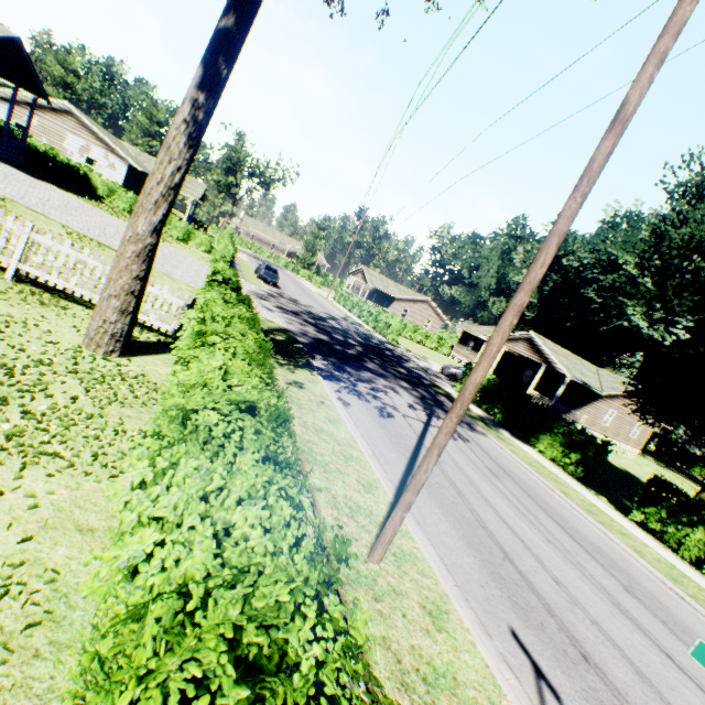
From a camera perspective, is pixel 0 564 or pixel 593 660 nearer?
pixel 0 564

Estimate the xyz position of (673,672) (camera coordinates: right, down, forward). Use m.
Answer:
(5.73, 5.71, 6.29)

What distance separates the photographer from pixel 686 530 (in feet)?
41.2

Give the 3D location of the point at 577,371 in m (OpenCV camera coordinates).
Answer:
(19.41, 1.66, 30.38)

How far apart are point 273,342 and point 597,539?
12.9 m

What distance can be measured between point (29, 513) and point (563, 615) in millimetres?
8328

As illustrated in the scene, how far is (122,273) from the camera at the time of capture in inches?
284

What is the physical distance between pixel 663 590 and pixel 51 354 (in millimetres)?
15592

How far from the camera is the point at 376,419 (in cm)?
1175

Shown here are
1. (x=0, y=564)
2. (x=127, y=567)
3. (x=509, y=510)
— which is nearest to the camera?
(x=127, y=567)

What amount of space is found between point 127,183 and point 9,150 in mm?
12297

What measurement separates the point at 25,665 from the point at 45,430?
10.3 ft

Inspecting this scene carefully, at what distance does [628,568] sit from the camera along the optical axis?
9664mm

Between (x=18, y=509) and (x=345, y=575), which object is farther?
(x=345, y=575)

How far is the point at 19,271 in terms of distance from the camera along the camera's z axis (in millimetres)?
8914

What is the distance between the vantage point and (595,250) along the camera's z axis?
13141 mm

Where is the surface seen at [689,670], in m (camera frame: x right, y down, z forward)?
(6.27, 5.92, 6.56)

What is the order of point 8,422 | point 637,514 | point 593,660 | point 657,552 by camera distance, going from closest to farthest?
point 8,422
point 593,660
point 657,552
point 637,514

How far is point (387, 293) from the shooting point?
5488 cm

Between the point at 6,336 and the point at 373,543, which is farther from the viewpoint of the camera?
the point at 6,336

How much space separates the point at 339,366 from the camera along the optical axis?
16.3 metres

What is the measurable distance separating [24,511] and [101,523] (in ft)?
2.44

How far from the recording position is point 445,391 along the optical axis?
22188 millimetres
